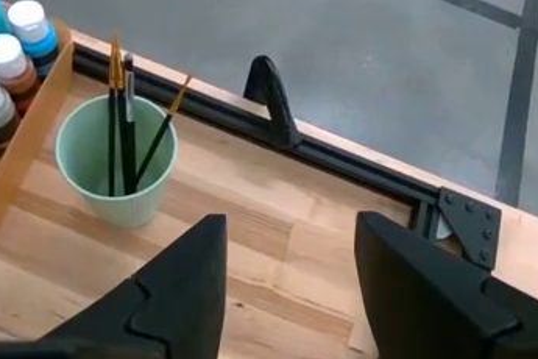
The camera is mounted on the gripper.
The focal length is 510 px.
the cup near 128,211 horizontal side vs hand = Left.
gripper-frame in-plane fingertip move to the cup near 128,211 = Left 4.0 in, then down 4.9 in.
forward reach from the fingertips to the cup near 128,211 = 9.3 in.
